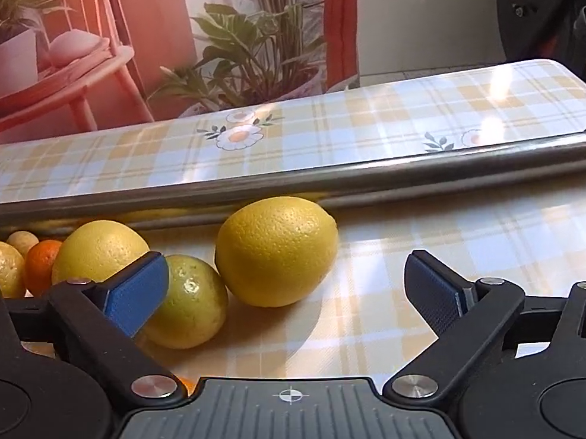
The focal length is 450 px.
Query: If you average the pixel positions of the small orange @ x=40, y=256 and the yellow lemon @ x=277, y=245, is the result to the left or right of the yellow lemon?
Result: Left.
Query: If someone accidentally deleted half the image and the small orange @ x=40, y=256 vanished, which half went, right or left?
Result: Left.
